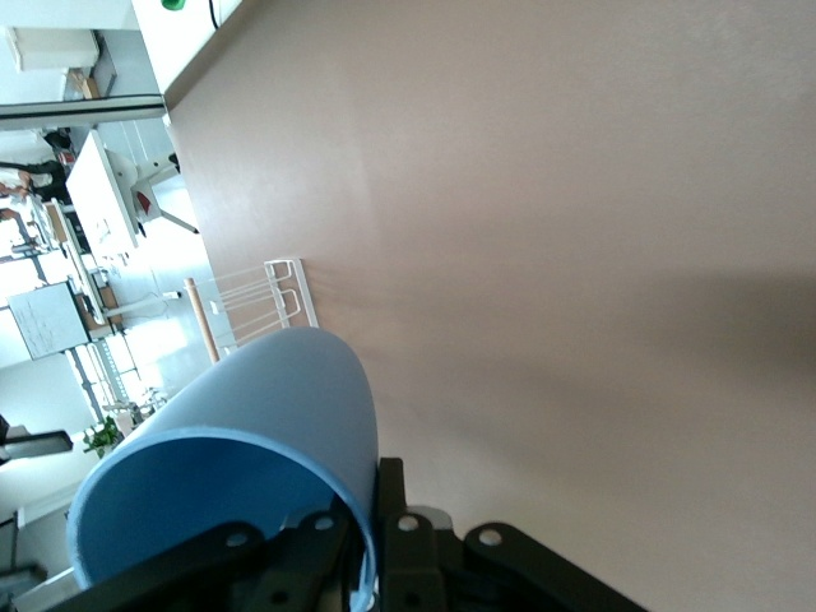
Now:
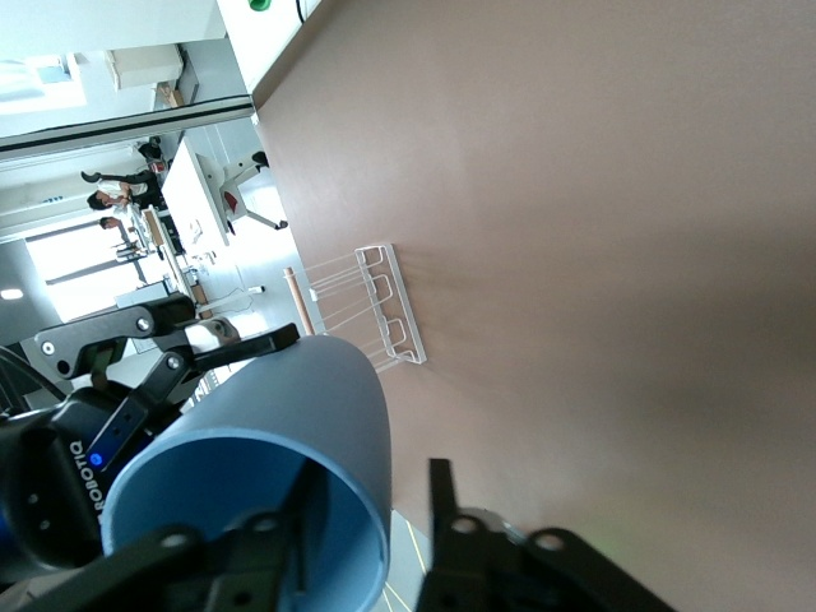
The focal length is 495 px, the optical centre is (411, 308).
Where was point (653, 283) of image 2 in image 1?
[532, 313]
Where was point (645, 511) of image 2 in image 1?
[528, 528]
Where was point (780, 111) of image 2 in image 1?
[631, 166]
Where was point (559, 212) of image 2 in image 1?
[452, 240]
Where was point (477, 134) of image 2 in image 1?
[380, 159]
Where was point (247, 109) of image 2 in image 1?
[159, 109]
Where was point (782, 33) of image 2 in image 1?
[630, 99]
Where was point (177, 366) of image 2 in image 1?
moved
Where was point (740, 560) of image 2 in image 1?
[605, 571]
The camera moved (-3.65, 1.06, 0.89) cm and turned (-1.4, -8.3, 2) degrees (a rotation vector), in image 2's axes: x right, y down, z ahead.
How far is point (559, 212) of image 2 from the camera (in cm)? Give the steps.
In image 1: (452, 240)
Lens distortion: small
Without the rotation = (452, 240) rotated by (1.4, 8.3, -2) degrees = (523, 223)
Shift in x = 523 - 559 = -36 px
Pixels from centre = 523 - 411 = 112 px
Depth = (focal length * move right - pixels from centre * move ahead) / shift = (495 * (-3.65) - 112 * 0.89) / (-36) = (-1806.75 - 99.68) / (-36) = -1906.43 / (-36) = 53.0 cm
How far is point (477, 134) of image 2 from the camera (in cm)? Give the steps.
In image 1: (380, 159)
Lens distortion: small
Without the rotation = (380, 159) rotated by (1.4, 8.3, -2) degrees = (446, 146)
Shift in x = 446 - 477 = -31 px
Pixels from centre = 446 - 411 = 35 px
Depth = (focal length * move right - pixels from centre * move ahead) / shift = (495 * (-3.65) - 35 * 0.89) / (-31) = (-1806.75 - 31.15) / (-31) = -1837.9 / (-31) = 59.3 cm
